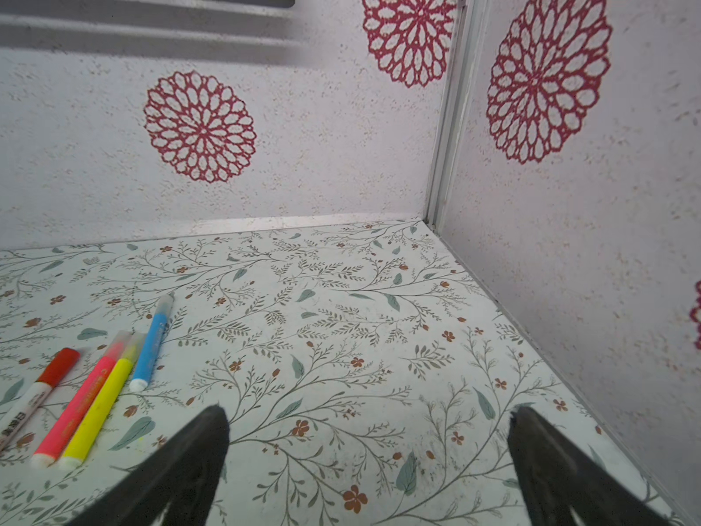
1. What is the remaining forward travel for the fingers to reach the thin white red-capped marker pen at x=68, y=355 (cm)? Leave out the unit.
18
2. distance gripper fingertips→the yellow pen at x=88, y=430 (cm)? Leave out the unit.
31
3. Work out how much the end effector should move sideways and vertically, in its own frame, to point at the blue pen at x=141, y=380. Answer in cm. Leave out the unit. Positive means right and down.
(-23, 15)
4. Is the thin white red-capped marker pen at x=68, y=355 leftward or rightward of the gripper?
left
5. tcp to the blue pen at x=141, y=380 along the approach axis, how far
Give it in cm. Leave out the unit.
15
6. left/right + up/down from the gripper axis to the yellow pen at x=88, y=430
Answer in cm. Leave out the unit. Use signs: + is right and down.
(-25, 16)
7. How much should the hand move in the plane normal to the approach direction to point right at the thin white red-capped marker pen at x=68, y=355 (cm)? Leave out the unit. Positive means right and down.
(-33, 15)
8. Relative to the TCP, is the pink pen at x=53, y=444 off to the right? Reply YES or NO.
NO
